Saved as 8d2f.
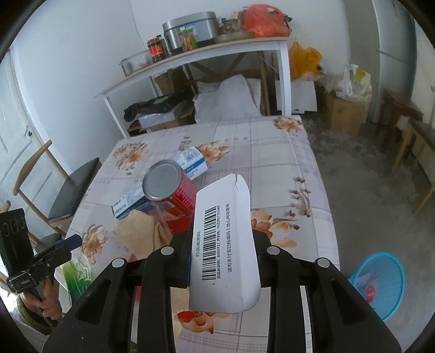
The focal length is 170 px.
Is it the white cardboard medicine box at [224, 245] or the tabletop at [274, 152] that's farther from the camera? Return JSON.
{"estimate": "tabletop"}
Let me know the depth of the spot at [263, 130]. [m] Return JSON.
{"estimate_m": 0.425}
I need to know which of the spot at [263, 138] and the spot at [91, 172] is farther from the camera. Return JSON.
{"estimate": "spot at [91, 172]"}
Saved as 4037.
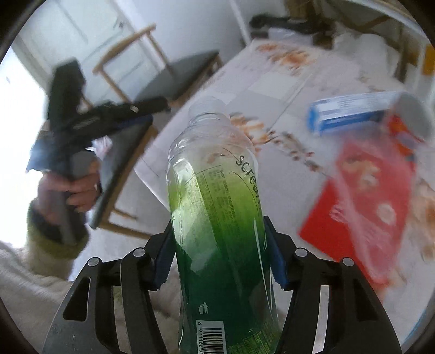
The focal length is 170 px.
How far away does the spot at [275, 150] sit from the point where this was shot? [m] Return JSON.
{"estimate_m": 0.234}
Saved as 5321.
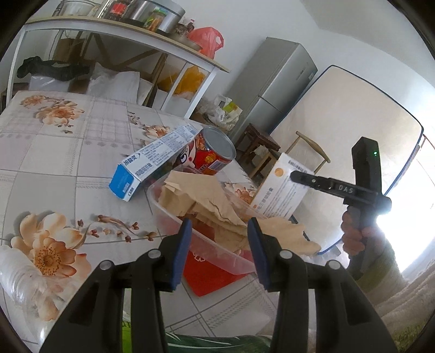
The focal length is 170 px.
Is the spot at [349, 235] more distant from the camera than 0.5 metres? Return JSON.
{"estimate": false}
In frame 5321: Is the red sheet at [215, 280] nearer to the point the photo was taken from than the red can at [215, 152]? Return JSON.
{"estimate": true}
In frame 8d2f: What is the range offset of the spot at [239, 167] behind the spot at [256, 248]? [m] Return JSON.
{"estimate_m": 0.262}
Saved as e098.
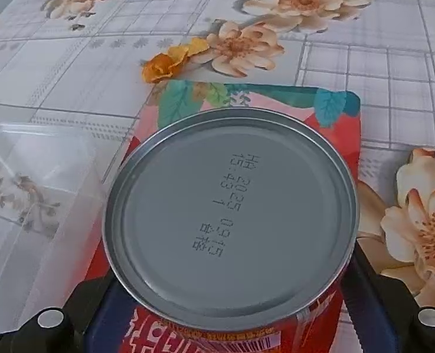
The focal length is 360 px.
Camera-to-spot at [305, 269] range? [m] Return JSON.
{"estimate_m": 0.078}
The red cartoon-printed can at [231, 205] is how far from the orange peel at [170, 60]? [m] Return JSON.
{"estimate_m": 0.199}
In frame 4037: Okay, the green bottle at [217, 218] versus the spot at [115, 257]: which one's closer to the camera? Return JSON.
{"estimate": "green bottle at [217, 218]"}
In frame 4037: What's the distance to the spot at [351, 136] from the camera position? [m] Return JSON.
{"estimate_m": 0.199}
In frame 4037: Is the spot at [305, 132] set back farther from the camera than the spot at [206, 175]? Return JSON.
{"estimate": true}
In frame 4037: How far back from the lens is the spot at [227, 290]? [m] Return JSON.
{"estimate_m": 0.073}
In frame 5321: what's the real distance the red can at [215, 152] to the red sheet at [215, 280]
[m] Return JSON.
{"estimate_m": 0.163}
